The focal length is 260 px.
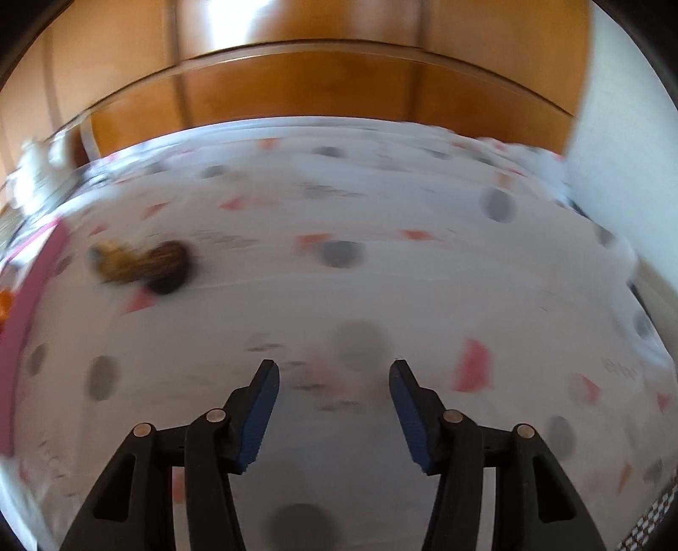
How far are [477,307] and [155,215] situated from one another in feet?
0.99

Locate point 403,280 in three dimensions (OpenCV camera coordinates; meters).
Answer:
(0.047, -0.009, 0.169)

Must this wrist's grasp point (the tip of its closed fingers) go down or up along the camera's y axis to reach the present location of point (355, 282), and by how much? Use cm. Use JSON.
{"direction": "up", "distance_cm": 4.5}

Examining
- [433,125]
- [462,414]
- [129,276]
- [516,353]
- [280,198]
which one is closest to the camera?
[462,414]

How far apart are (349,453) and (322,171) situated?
26.0cm

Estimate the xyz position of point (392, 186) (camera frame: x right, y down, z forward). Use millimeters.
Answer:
(58, -107, 236)

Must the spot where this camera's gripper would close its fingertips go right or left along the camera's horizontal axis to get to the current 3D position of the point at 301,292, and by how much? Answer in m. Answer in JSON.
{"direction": "left", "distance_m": 0.021}

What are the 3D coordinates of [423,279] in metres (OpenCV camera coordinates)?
(0.062, -0.011, 0.170)

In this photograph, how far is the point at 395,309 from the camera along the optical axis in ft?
0.51

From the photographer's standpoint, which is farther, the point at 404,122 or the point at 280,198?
the point at 404,122

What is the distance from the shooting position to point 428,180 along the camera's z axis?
0.22 meters

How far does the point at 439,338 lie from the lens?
0.14 m

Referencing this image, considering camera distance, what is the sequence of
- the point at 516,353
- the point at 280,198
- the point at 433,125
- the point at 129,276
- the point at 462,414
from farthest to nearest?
the point at 433,125 → the point at 280,198 → the point at 129,276 → the point at 516,353 → the point at 462,414

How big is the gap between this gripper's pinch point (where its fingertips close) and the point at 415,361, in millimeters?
43

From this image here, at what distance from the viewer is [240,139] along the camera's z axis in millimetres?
317

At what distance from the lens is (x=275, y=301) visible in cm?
15.6

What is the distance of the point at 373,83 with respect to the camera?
0.30 meters

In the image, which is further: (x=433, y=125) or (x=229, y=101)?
(x=433, y=125)

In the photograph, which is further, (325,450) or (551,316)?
(551,316)

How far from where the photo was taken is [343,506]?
0.09 metres

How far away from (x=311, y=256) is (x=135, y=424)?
15.8 cm

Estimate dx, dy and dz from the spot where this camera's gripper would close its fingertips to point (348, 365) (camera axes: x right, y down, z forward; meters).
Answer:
(0.007, 0.000, 0.003)

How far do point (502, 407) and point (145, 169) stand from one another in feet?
1.46

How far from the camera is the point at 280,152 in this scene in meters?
0.27

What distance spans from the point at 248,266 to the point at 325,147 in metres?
0.19

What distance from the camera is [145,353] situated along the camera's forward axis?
12.7 centimetres

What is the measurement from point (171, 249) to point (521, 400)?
0.24 meters
